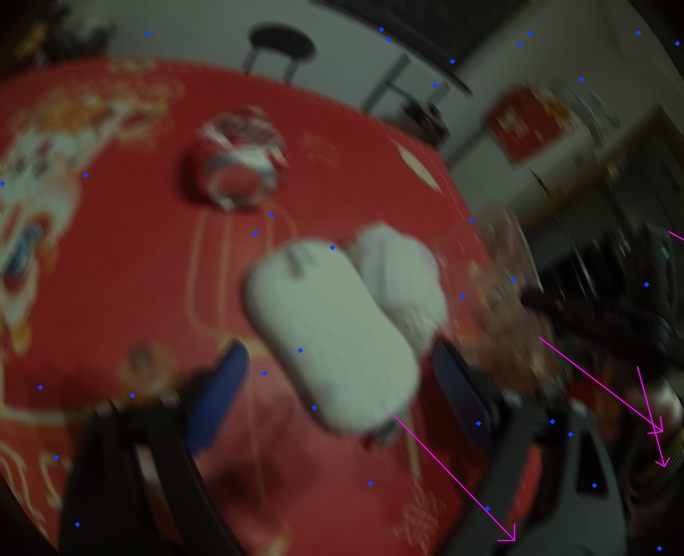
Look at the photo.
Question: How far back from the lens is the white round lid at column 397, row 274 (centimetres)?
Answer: around 21.7 cm

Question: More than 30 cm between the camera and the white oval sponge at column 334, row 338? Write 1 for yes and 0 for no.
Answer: 0

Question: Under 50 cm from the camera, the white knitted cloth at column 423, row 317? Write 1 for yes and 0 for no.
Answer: 1

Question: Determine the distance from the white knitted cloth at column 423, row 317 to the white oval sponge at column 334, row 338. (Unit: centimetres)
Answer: around 8.2 cm

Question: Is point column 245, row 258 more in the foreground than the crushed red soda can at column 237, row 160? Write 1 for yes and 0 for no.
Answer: 0

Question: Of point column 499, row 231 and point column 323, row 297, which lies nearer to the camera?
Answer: point column 323, row 297

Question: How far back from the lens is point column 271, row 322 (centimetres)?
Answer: around 17.4 cm

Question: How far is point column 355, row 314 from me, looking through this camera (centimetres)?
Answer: around 19.3 cm

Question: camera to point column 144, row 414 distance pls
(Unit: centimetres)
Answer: around 5.7 cm

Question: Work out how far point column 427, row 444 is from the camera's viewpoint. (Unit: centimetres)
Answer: around 20.3 cm

